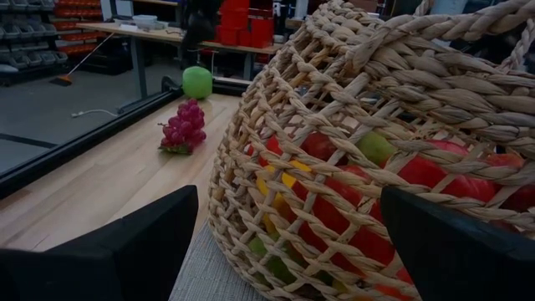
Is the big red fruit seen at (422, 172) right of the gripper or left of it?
For the big red fruit seen at (422, 172), it's right.
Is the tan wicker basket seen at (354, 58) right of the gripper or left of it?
For the tan wicker basket, it's right.
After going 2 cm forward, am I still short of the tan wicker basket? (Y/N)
Y.
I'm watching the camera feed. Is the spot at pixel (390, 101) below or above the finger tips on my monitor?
In the shot, the spot at pixel (390, 101) is above the finger tips.
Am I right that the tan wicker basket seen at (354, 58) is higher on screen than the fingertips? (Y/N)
Y.
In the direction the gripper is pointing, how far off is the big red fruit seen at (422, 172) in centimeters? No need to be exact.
3 cm forward.
